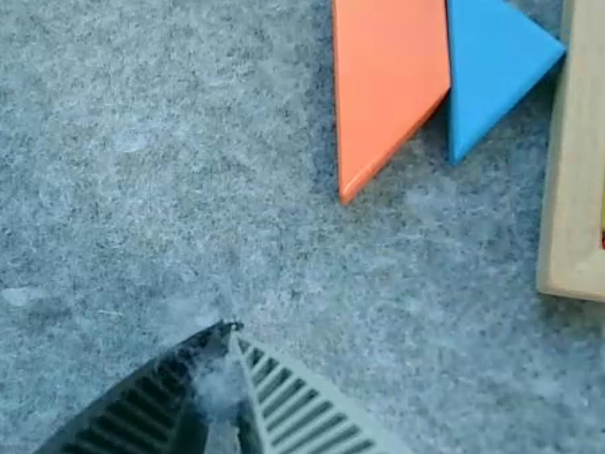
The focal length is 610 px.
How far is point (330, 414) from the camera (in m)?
0.097
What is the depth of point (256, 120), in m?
0.149
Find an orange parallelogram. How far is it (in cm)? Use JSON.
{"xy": [391, 54], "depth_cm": 13.6}
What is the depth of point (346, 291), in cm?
13.8
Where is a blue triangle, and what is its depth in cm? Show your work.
Location: (492, 54)
Opposite edges: (452, 60), (561, 58)
Size in the image = √((561 − 452)² + (60 − 58)²) = 109 px
Real size ≈ 2.2 cm
Distance = focal length × real size ÷ size in the image = 610 × 2.2 ÷ 109 = 12.3 cm
